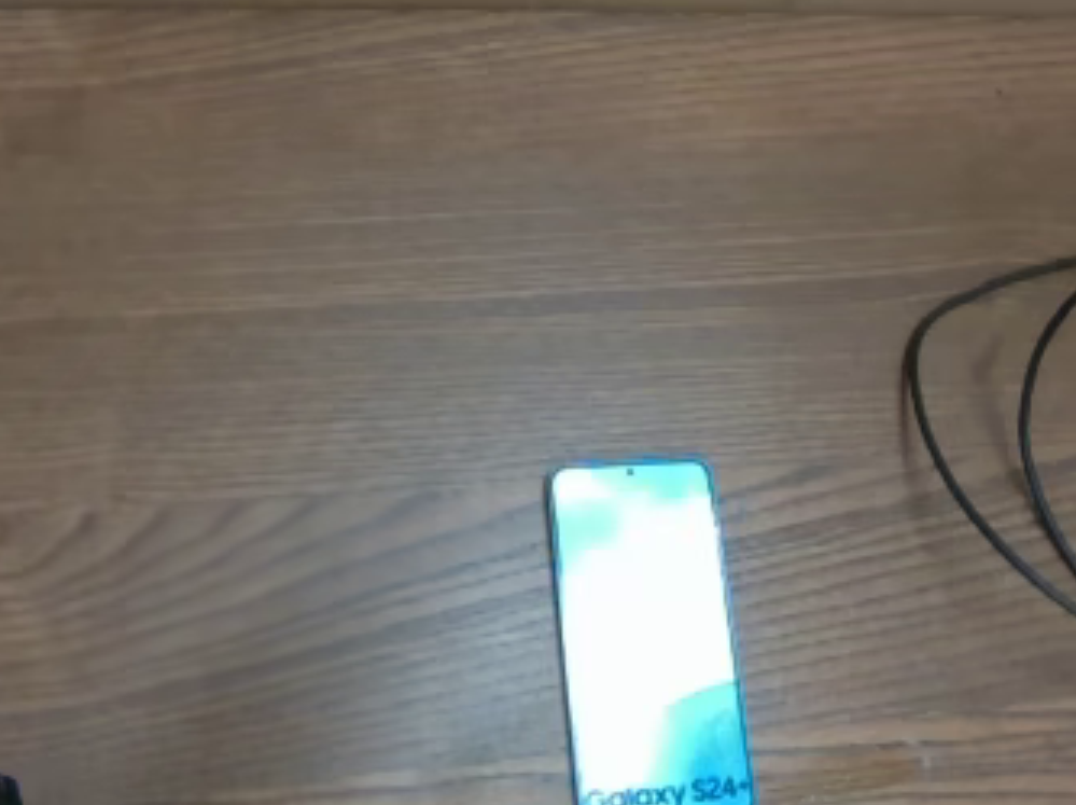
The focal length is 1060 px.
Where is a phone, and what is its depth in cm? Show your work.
Position in the image: (651, 667)
Opposite edges: (564, 653), (731, 637)
Size in the image = sqrt((731 - 564)^2 + (653 - 637)^2) = 168 px
Real size: about 7.4 cm
Depth = focal length * real size / size in the image = 1060 * 7.4 / 168 = 46.7 cm
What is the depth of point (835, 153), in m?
0.550
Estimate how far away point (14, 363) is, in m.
0.457
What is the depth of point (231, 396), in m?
0.467
